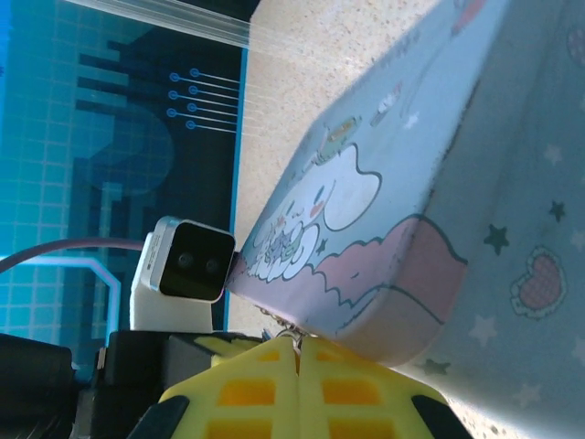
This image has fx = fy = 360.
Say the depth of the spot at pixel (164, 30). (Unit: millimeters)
Around 716 millimeters.
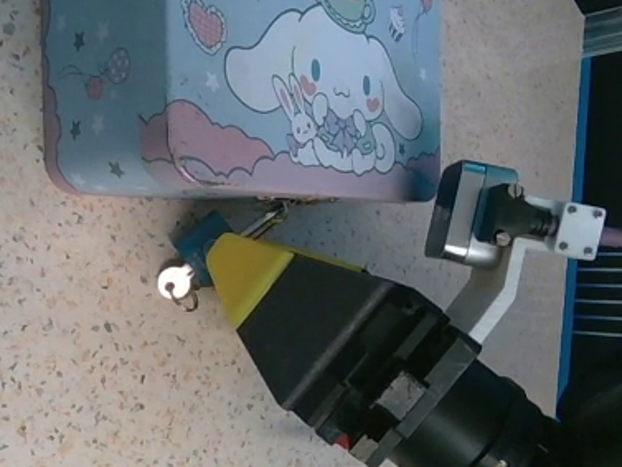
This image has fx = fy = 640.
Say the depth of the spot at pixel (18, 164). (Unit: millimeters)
Around 224 millimeters.
